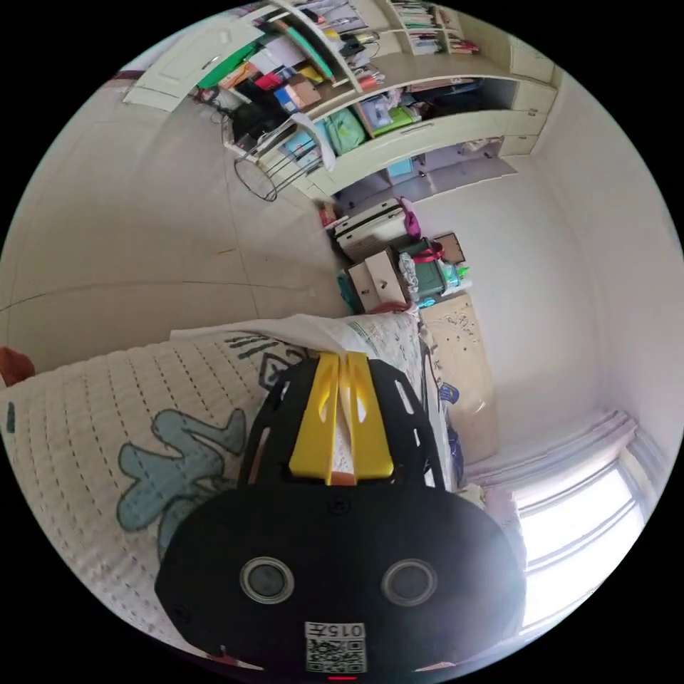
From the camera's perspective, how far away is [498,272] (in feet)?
5.943

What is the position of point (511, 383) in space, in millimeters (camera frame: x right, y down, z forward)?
(2168, 458, 2052)

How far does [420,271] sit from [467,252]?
69.8cm

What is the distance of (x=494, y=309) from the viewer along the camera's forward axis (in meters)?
1.956

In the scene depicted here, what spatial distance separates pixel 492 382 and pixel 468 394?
36.6cm

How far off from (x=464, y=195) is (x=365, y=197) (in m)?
1.185

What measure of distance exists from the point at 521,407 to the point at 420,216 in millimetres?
2805

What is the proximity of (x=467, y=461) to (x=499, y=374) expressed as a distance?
4.567 feet

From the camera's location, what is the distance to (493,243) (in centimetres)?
171.6

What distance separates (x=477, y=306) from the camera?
6.606 feet

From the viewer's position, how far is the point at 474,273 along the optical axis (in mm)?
1901

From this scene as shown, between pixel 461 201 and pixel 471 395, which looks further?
pixel 471 395

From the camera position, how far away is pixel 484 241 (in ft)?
5.725

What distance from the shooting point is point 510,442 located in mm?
2167

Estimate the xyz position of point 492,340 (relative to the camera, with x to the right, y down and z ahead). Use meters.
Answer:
(1.784, -0.094, 2.047)

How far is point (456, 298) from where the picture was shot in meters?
2.068

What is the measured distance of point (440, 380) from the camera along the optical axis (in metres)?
2.013

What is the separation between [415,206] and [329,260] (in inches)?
47.31

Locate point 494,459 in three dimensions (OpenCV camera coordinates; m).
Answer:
(2.036, 1.523, 2.021)
